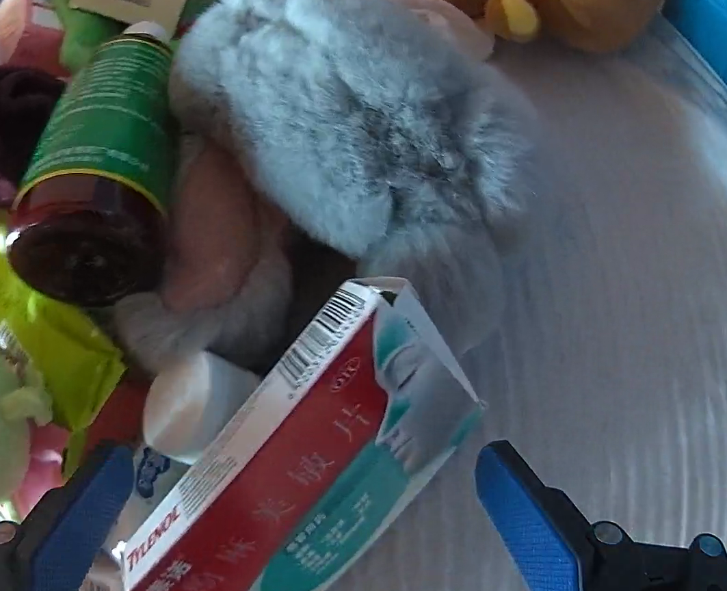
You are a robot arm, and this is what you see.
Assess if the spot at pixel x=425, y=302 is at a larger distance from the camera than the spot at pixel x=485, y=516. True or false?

false

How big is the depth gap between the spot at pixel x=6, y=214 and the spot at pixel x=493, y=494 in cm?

around 3.4 cm

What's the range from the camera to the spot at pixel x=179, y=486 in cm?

around 9.6 cm

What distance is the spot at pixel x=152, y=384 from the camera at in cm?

around 11.6 cm

